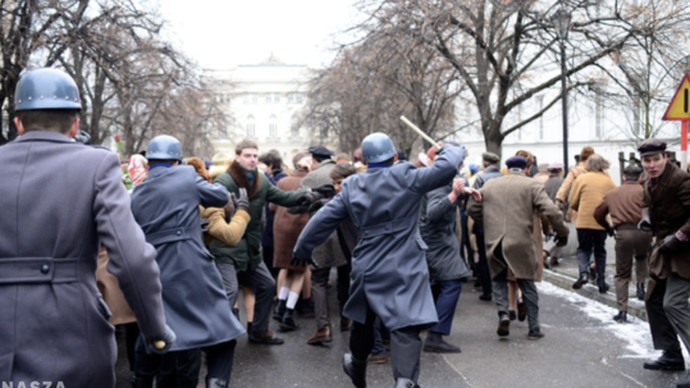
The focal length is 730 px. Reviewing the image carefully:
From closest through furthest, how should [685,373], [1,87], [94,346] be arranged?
[94,346], [685,373], [1,87]

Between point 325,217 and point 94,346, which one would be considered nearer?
point 94,346

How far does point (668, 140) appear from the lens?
21.4 meters

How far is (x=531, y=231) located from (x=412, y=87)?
1429 cm

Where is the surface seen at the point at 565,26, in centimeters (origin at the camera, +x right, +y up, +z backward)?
(405, 309, -1329)

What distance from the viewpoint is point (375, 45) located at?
15.3m

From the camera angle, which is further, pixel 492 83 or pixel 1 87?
pixel 492 83

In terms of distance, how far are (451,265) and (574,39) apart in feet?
32.9

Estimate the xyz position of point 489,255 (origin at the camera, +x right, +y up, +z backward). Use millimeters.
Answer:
(1582, -672, -7910)

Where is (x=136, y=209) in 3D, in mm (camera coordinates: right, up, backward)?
(-1431, -105, -5014)

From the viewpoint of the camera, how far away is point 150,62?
17.6 metres

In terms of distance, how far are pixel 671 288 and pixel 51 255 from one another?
195 inches

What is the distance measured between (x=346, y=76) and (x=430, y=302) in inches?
757

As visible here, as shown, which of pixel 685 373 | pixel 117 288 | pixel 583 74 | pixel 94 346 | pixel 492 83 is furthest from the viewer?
pixel 583 74

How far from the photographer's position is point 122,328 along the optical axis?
8310 mm

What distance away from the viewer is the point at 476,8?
14.5 m

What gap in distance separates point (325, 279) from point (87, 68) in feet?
69.3

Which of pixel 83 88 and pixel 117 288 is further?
pixel 83 88

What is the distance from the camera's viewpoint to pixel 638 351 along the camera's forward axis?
7.04 m

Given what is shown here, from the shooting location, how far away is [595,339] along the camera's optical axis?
7.58 m

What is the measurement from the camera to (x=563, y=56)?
44.8 ft

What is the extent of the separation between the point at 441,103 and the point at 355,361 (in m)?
19.7

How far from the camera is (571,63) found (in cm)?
1670
